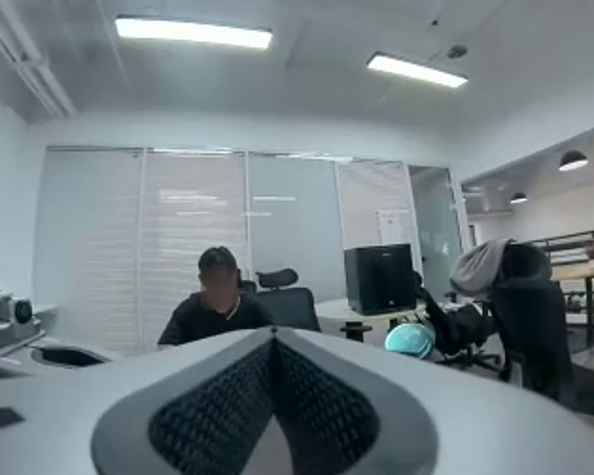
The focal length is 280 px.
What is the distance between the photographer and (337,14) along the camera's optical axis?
2478 mm

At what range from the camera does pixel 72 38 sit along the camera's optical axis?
1908mm

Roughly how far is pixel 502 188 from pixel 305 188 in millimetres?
4698

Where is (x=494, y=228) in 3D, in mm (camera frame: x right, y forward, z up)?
(4361, 5700, 92)

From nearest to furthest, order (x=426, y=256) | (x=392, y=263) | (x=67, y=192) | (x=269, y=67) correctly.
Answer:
(x=392, y=263), (x=67, y=192), (x=269, y=67), (x=426, y=256)

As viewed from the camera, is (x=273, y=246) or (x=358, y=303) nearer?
(x=358, y=303)

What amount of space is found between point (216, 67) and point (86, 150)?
182.7 cm

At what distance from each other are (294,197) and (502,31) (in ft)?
11.117

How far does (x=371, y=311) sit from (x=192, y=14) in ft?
10.713

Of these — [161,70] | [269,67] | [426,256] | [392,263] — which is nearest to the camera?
[392,263]

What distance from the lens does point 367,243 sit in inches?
134.83

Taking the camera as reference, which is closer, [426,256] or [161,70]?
[161,70]

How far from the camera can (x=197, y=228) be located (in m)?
2.805

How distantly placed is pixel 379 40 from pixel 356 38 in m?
0.299

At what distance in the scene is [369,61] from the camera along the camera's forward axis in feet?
7.427

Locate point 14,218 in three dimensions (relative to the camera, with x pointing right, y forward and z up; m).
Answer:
(-2.680, 2.016, 0.076)

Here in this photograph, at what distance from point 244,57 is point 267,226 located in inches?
85.09

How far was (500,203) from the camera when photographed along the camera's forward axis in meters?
5.276

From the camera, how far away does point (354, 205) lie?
3424 millimetres

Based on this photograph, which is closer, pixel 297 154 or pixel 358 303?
pixel 358 303

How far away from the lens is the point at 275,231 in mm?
3066

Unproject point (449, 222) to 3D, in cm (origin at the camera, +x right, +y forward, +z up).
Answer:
(226.3, 401.4, 17.7)

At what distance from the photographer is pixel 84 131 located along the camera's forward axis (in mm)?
2472
